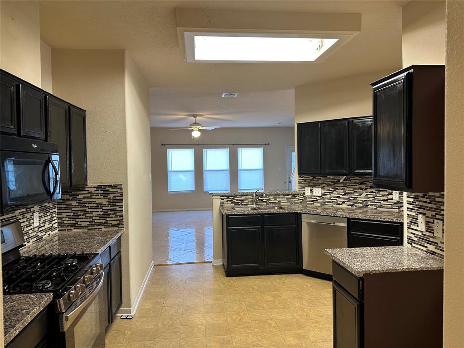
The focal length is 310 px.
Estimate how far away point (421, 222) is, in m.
2.289
